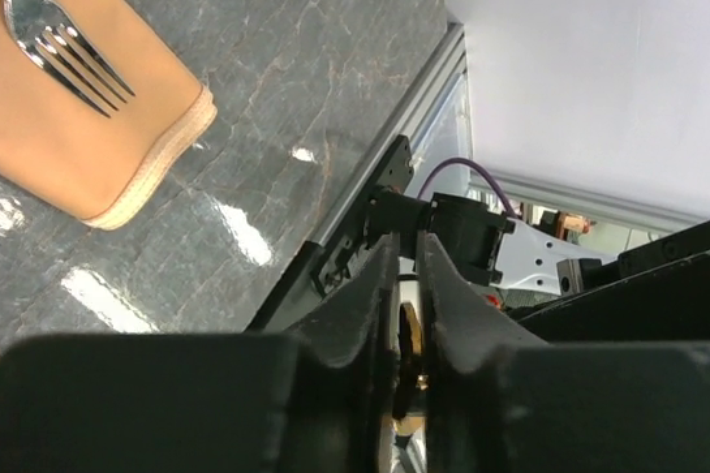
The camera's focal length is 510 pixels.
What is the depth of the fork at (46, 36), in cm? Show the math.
Real span: about 2.3 cm
Opposite edges: (27, 56), (68, 15)
Span in pixels = sqrt((68 - 27)^2 + (56 - 15)^2) = 58 px
Distance from the camera = focal length * real span / span in pixels = 510 * 2.3 / 58 = 20.2 cm
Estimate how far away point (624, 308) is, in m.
0.140
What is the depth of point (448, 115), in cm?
71.7
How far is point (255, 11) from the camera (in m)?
0.332
